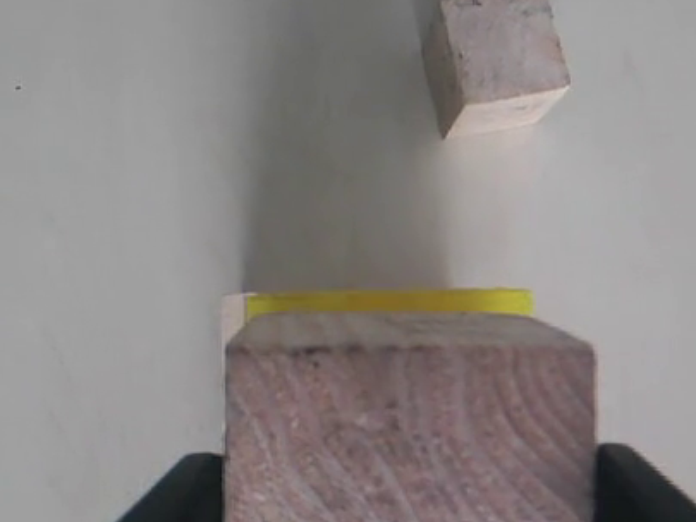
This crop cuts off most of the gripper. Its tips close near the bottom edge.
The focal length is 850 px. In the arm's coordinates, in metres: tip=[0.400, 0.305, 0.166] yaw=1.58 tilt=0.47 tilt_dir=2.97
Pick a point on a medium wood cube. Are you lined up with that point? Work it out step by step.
Medium wood cube: at (492, 52)
Going straight down, the gripper lands at: (406, 516)
Error right in the picture: about 0.047 m
Error up in the picture: about 0.129 m
Picture right, in the arm's axes = (cos(yaw), sin(yaw)) = (cos(1.58), sin(1.58)) = (-0.009, 1.000)
Picture up, in the arm's axes = (-sin(yaw), cos(yaw)) = (-1.000, -0.009)
Move = error right * picture right + error up * picture up = 0.047 * (-0.009, 1.000) + 0.129 * (-1.000, -0.009) = (-0.129, 0.046) m
Target = tip + move = (0.400, 0.305) + (-0.129, 0.046) = (0.271, 0.351) m
Length of the move = sqrt((-0.129)^2 + 0.046^2) = 0.137 m
Lined up (within 0.02 m)? 0.137 >= 0.02, so no
